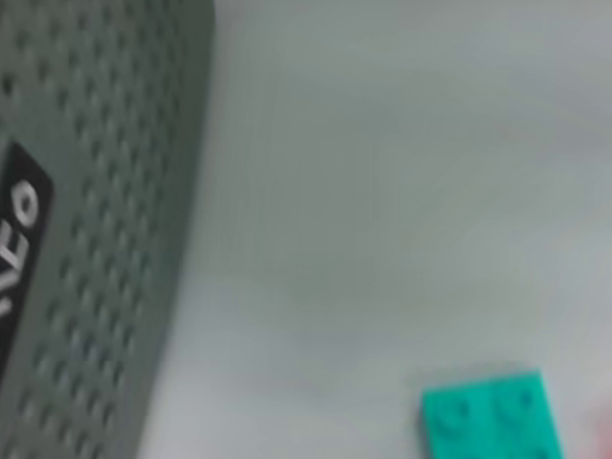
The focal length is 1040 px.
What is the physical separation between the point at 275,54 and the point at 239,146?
3.6cm

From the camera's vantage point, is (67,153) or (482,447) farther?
(482,447)

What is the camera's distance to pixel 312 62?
335mm

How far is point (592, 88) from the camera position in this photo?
1.029 feet

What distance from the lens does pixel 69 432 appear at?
231 millimetres

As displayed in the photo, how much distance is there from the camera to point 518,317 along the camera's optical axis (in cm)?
28.5

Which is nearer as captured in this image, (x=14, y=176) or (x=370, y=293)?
(x=14, y=176)

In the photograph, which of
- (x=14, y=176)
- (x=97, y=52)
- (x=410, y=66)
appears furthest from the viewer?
(x=410, y=66)

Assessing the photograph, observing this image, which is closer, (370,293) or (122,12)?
(122,12)

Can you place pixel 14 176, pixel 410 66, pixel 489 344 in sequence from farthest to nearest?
pixel 410 66
pixel 489 344
pixel 14 176

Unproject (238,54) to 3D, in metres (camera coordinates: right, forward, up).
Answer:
(-0.022, 0.342, 0.057)

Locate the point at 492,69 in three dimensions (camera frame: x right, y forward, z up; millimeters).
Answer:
(57, 323, 49)

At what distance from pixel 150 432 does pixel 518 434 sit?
0.325 ft

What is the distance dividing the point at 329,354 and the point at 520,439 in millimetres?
57

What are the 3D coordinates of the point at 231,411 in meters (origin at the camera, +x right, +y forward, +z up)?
(-0.021, 0.287, -0.050)

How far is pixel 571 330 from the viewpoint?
0.920 feet

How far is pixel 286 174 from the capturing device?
318 mm

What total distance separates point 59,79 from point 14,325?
5.3cm

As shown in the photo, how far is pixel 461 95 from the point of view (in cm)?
32.0

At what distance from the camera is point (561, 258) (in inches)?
11.43

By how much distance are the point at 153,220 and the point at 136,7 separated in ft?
0.179

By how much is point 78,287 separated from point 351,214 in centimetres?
10.2

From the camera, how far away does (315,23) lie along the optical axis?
1.123 feet
